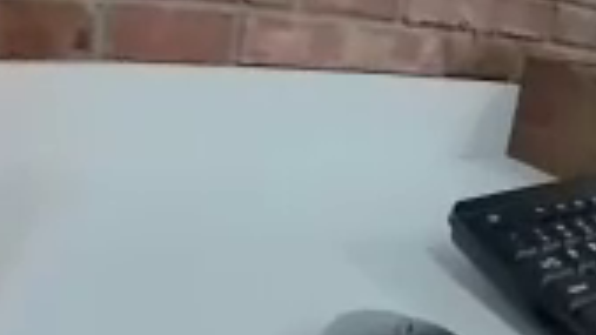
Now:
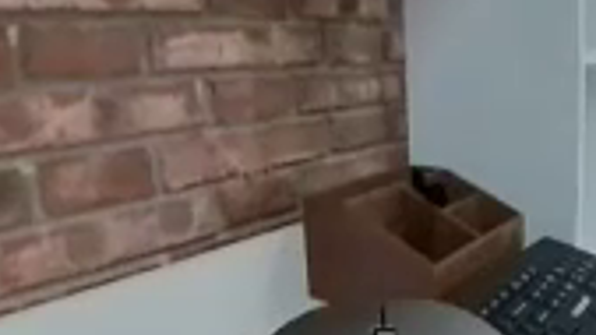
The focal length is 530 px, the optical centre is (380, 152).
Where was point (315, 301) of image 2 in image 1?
[510, 162]
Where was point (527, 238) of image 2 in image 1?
out of view
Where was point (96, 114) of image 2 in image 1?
out of view
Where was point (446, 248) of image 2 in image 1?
out of view
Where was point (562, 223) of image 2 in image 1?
out of view
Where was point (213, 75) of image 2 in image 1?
out of view
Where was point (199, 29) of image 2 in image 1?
out of view
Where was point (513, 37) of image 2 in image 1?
out of view
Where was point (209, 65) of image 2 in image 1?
out of view
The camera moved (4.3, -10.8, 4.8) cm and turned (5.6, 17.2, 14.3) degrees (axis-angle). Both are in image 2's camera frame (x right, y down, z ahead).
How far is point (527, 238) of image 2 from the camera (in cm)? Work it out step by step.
In image 1: out of view, so can't triangulate
Depth by eye ≈ 60.3 cm
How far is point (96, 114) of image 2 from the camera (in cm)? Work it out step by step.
In image 1: out of view, so can't triangulate
Depth by eye ≈ 44.8 cm
